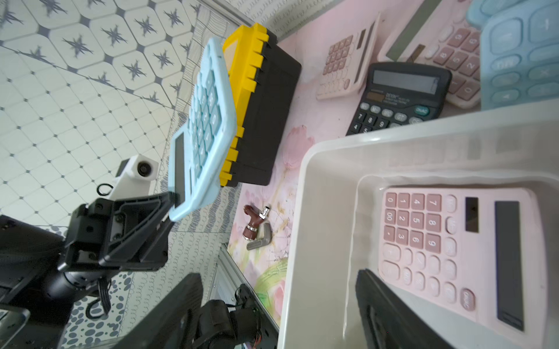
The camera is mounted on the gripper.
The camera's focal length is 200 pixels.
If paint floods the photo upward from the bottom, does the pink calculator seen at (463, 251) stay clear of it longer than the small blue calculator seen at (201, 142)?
no
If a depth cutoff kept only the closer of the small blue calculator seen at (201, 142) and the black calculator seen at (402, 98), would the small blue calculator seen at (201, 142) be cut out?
no
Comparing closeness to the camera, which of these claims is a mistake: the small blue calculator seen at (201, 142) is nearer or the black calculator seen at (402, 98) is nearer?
the black calculator is nearer
